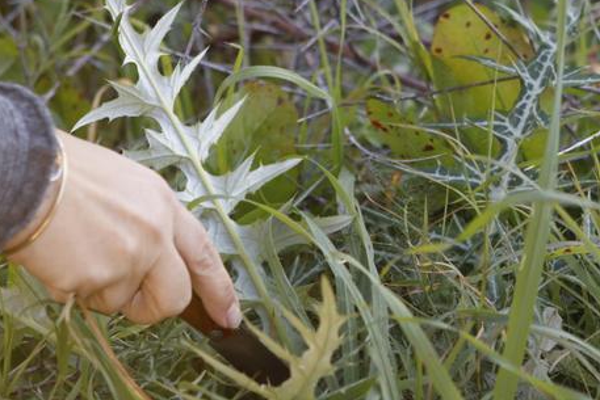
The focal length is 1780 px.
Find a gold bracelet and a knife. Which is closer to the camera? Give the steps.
Gold bracelet: pixel (53, 205), depth ~ 91.9 cm
Knife: pixel (238, 346), depth ~ 107.6 cm
Depths: 91.9 < 107.6
Closer to the camera: gold bracelet
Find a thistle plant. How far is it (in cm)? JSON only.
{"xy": [196, 147], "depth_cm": 116.4}
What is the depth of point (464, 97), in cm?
130.7
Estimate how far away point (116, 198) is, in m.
0.939
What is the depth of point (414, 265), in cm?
116.5
